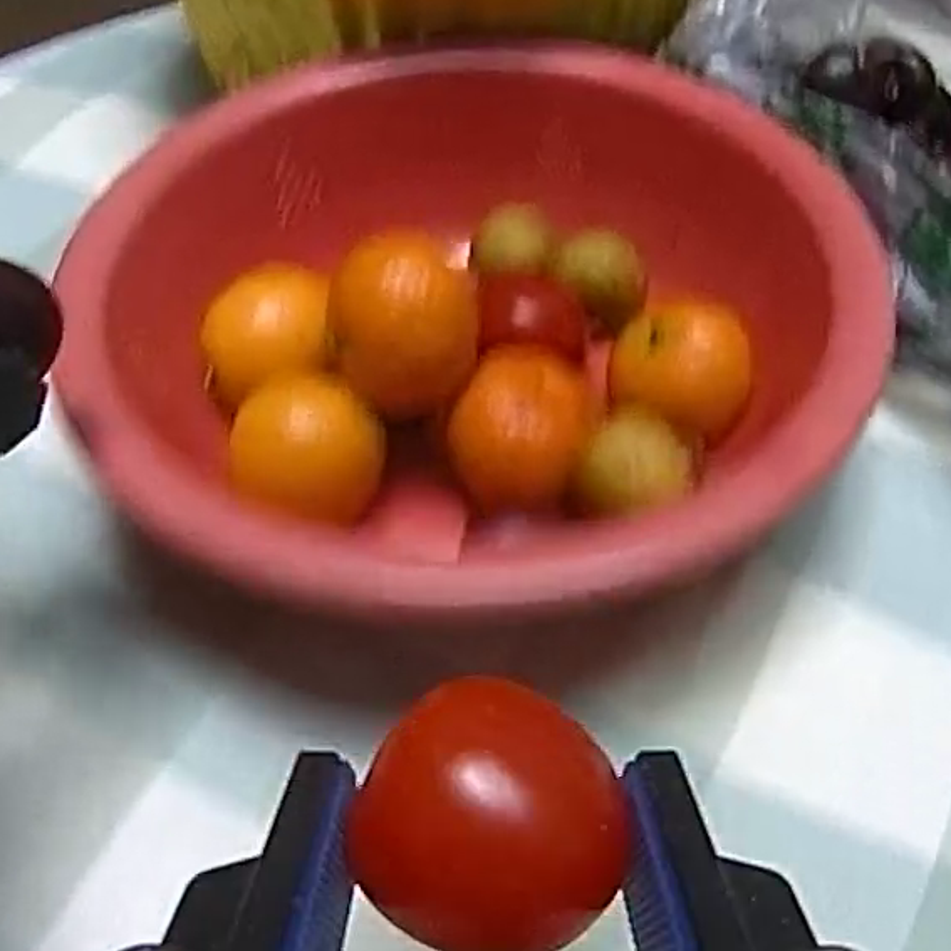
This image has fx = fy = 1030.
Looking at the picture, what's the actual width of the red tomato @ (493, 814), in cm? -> 3.1
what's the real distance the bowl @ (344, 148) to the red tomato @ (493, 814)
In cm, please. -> 23.6
